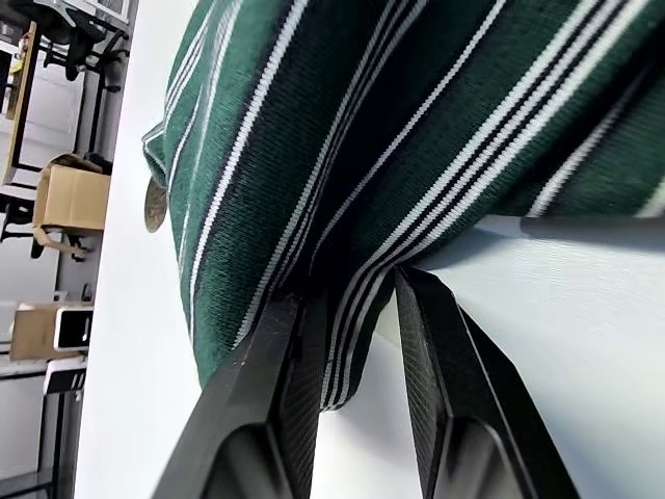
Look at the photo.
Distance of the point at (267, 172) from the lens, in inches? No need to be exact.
3
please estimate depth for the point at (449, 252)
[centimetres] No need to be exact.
9
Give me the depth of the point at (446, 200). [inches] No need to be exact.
3
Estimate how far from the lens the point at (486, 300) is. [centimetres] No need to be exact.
9
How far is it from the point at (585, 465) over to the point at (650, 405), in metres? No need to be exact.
0.02
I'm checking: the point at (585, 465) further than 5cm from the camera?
yes
